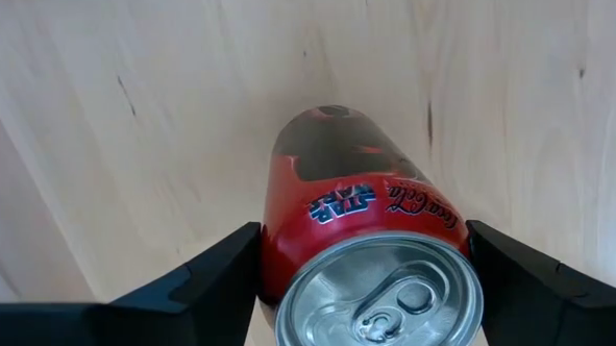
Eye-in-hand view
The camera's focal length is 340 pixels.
Operator: What distance separates the spot at [541, 272] from the red cola can at [361, 216], in mm? Number only.
Robot: 39
Operator: What depth does the camera see the spot at [541, 272] at, in mm? Number only.
Robot: 67
Operator: Depth-wise, the spot at [285, 159] or the red cola can at [361, 216]: which comes first?
Robot: red cola can at [361, 216]
